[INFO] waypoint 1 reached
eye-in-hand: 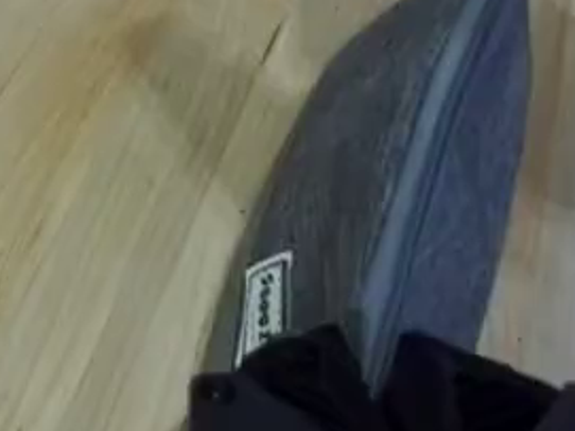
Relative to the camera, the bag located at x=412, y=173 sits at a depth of 23 centimetres.
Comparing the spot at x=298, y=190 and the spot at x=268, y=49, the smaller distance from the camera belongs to the spot at x=298, y=190.
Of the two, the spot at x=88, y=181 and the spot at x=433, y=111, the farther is the spot at x=88, y=181.
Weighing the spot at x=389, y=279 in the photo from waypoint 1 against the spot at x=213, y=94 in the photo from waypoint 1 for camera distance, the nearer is the spot at x=389, y=279 in the photo from waypoint 1.
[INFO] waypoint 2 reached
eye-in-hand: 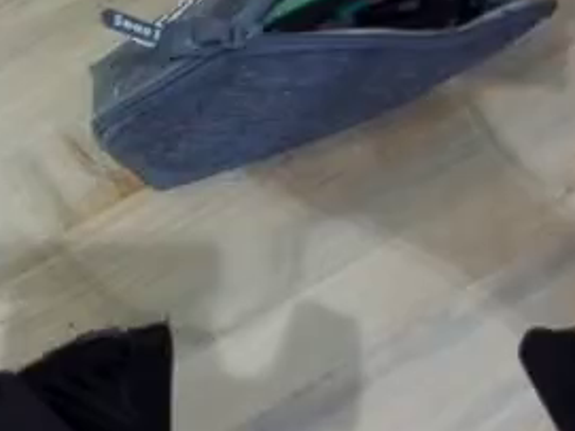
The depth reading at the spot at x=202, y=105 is 36 centimetres.
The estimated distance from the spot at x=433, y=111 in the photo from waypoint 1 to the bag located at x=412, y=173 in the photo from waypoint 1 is 2 centimetres.
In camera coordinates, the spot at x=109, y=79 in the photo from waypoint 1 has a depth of 32 centimetres.
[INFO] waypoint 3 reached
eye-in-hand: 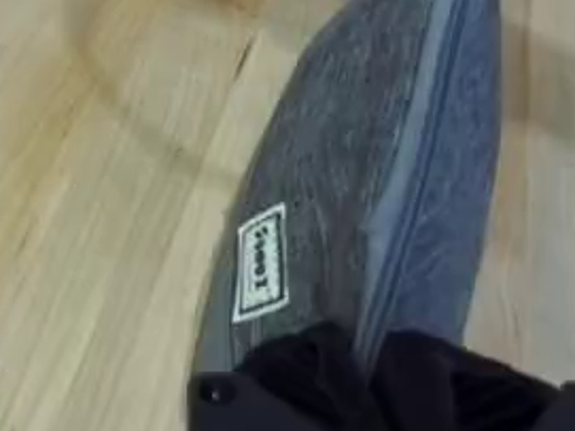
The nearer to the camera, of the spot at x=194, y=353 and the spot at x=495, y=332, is the spot at x=194, y=353.
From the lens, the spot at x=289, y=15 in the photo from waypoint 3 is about 40 centimetres away.
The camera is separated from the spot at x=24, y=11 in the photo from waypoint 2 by 40 centimetres.
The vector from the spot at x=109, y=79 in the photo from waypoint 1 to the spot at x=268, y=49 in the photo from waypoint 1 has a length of 8 centimetres.
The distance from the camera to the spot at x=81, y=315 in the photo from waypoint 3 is 26 centimetres.
